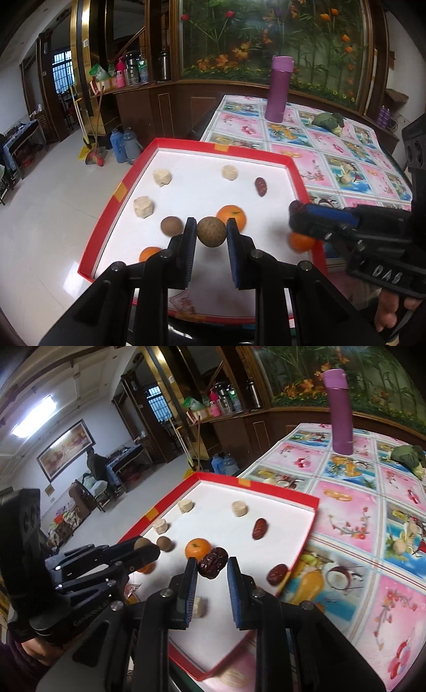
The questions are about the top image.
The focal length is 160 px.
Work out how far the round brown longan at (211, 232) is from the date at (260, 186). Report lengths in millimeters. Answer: It comes to 148 mm.
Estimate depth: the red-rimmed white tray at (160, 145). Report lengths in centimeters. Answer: It's about 30.1 cm away.
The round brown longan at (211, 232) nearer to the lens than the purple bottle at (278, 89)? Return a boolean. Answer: True
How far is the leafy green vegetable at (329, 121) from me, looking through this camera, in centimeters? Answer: Close to 45.6 cm.
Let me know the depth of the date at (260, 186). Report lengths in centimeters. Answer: Maybe 23.7 cm.
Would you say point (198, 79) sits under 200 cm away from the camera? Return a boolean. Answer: True
